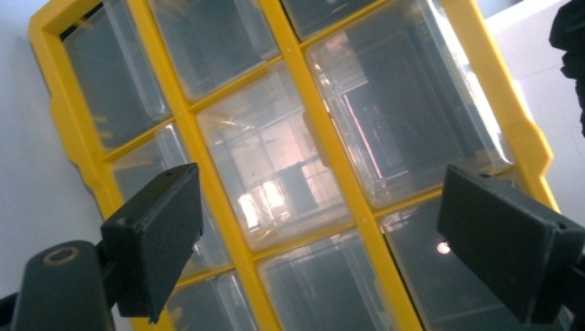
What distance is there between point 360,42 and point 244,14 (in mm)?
79

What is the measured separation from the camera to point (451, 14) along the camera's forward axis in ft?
0.552

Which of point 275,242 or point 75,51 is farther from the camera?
point 75,51

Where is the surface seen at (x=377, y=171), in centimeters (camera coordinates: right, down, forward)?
(5.5, 0.4, 19.3)

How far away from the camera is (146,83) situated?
0.230 m

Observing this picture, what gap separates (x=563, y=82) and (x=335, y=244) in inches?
68.47

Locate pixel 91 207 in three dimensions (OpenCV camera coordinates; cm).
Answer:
(-17.3, 3.7, 25.7)

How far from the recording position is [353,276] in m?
0.200

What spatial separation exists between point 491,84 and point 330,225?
126mm

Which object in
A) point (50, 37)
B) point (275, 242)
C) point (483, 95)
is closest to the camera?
point (483, 95)

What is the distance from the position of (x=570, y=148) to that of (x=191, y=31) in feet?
5.920

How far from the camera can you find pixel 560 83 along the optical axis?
1372 millimetres

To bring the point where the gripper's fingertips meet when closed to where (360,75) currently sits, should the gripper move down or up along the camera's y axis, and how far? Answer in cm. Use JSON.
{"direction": "up", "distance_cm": 6.4}

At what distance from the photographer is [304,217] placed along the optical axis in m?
0.211

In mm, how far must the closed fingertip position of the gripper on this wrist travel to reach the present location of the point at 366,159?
92

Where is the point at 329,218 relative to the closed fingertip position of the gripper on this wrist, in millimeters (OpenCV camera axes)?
(16, 30, 92)

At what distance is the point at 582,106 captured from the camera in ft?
4.081

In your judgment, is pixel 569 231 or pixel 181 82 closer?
pixel 569 231

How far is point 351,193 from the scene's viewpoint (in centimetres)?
19.4

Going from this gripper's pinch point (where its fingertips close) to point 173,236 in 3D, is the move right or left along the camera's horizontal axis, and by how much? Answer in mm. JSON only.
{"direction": "left", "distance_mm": 40}

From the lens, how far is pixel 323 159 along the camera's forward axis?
0.660 feet

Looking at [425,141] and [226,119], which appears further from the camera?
[226,119]

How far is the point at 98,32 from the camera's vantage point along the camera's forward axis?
0.254 m

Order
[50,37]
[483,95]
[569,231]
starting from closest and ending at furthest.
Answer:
[569,231]
[483,95]
[50,37]

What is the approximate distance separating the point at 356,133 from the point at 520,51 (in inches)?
66.17

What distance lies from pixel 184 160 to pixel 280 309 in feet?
0.433

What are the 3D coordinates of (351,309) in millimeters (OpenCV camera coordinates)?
(40, 98, 203)
